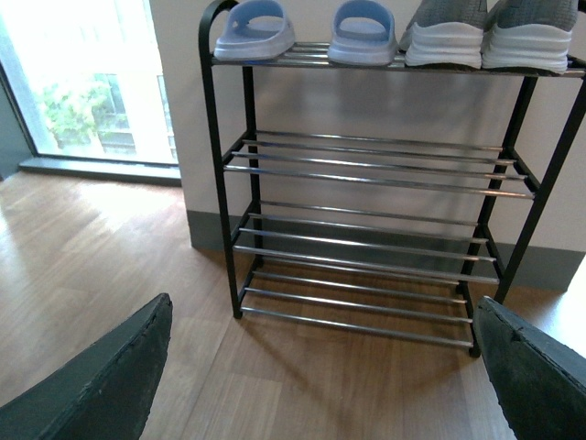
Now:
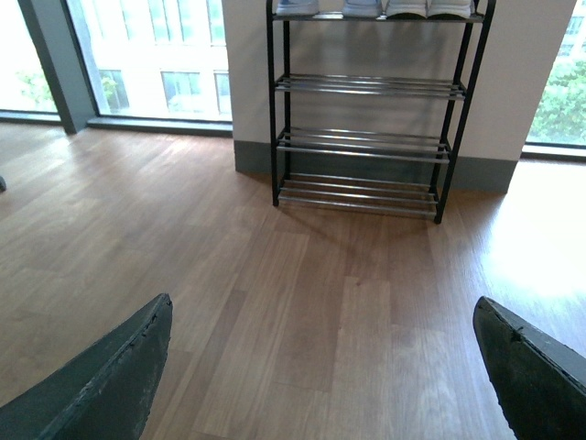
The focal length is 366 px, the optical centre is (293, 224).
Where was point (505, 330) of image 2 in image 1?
on the gripper
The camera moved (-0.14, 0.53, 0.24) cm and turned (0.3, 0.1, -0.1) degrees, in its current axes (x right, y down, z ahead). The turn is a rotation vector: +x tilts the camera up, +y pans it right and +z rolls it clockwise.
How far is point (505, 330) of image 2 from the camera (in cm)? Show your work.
Same point in image 1: it moves with the camera, so can't triangulate
Depth by eye ≈ 8.6 cm
